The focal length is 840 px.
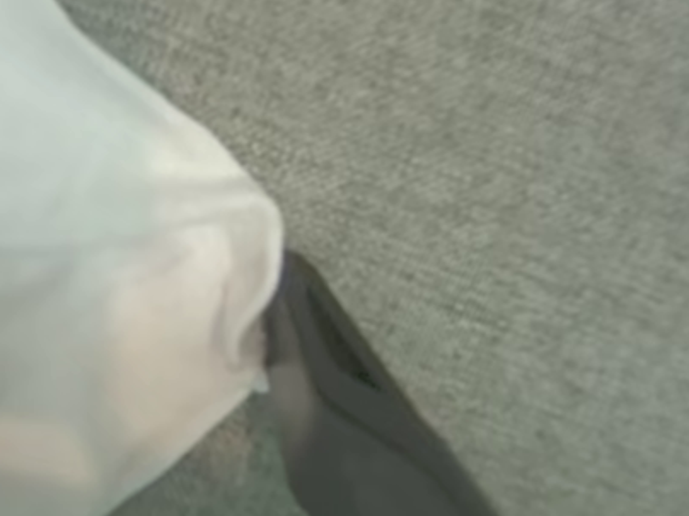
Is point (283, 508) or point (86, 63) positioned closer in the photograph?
point (86, 63)

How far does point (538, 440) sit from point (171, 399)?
45mm

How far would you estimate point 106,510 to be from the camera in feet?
0.318

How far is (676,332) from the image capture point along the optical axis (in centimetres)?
11.8

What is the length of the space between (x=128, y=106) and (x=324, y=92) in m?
0.022

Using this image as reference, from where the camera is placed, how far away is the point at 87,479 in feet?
0.313

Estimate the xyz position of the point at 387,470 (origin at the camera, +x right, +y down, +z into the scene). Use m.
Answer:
(0.003, 0.019, 0.081)

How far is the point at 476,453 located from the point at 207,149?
5.0 centimetres

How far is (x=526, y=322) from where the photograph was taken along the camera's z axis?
0.110 m

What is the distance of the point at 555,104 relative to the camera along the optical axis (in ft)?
0.348

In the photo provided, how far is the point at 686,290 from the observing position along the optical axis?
117 millimetres

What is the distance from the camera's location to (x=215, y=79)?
91 millimetres

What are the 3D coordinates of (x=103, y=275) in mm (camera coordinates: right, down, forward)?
(-26, 2, 91)

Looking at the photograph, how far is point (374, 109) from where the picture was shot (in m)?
0.098

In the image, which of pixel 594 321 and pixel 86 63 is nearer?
pixel 86 63

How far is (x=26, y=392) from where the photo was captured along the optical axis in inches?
3.59

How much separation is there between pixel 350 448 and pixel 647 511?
5.4 cm

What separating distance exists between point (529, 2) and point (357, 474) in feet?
0.183

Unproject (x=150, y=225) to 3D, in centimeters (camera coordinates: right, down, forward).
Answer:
(-2.0, -0.3, 9.0)
